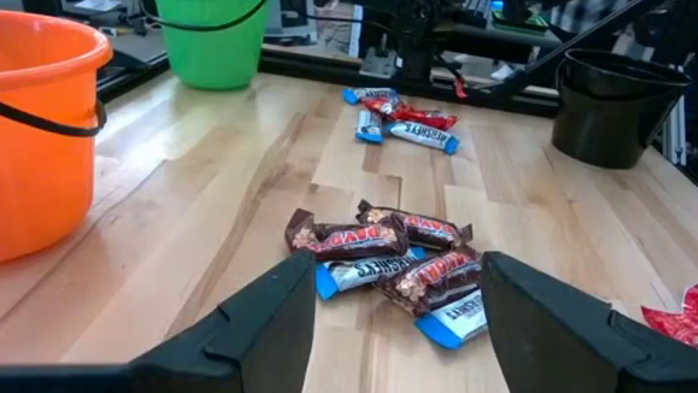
Is the spot at pixel (222, 51) less than 940mm out from the lens? Answer yes or no.
Answer:
Yes.
does the camera sit more than 600mm from the spot at pixel (26, 94)
Answer yes or no.
Answer:
No.
camera to the spot at pixel (651, 4) distance pls
(Unit: millimetres)
Answer:
645
Tell me how far into the scene the spot at pixel (30, 290) sits, measured from the camera. (Unit: millimetres)
Answer:
284
Tell me the distance from the camera to the spot at pixel (514, 57). (Unit: millimetres)
Answer:
1060
Which object, the spot at pixel (451, 2) or the spot at pixel (390, 230), has more distance to the camera?
Answer:
spot at pixel (451, 2)
Length of the straight line joining the spot at pixel (26, 94) and the spot at pixel (514, 57), in millimetres?
Answer:
1028
How far does the spot at pixel (451, 2) sit from the spot at pixel (222, 51), in millimetres?
Answer:
325
